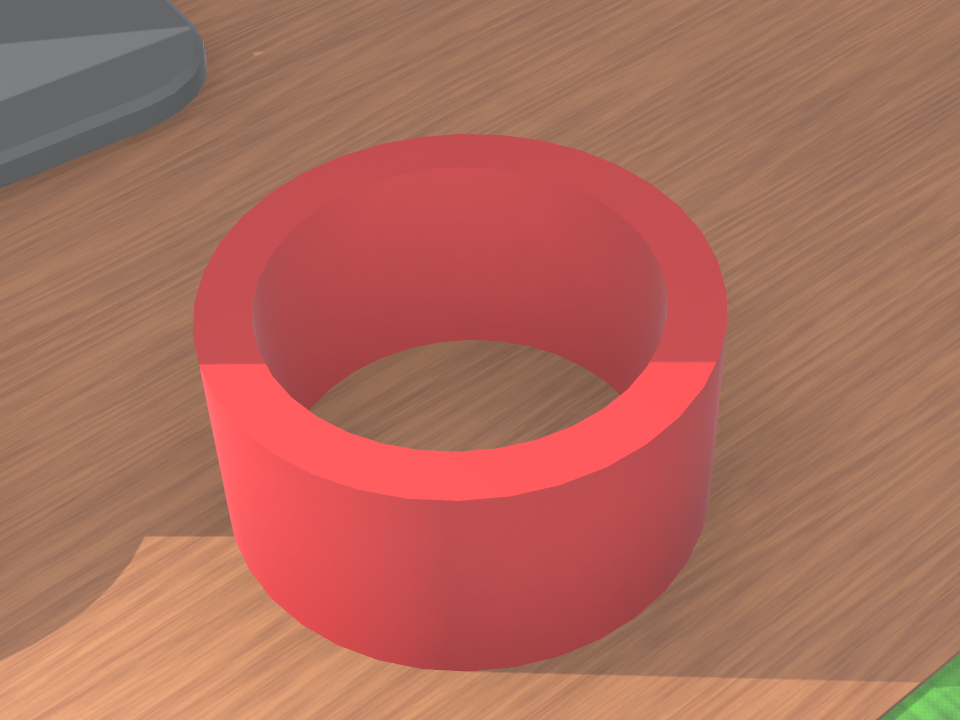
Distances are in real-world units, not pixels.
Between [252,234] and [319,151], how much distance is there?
99 millimetres

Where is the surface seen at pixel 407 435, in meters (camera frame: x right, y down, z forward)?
(-0.015, 0.016, 0.358)

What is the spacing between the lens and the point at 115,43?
44.4 centimetres

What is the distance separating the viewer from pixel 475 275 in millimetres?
364

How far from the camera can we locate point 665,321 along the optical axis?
321 millimetres

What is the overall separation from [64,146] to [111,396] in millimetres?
82

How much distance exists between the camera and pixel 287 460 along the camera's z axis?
28.9 cm

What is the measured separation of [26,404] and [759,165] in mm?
180

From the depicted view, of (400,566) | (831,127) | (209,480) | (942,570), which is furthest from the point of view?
(831,127)

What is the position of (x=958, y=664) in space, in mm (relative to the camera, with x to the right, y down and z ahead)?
(87, 56, 316)

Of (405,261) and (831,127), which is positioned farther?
(831,127)

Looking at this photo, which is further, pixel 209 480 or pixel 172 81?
pixel 172 81

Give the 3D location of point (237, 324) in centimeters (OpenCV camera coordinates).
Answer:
(-4.4, -0.6, 31.3)

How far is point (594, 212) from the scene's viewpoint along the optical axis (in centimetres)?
33.8

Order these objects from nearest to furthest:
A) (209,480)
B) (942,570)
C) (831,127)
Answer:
(942,570), (209,480), (831,127)

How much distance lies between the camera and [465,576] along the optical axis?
296mm

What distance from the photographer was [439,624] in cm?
30.6

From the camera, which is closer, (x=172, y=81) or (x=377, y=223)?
(x=377, y=223)

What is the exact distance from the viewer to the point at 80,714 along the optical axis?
1.023 ft

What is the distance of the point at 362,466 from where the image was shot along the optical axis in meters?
0.288

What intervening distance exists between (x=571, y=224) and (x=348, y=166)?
4.6cm

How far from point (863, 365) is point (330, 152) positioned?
0.142m
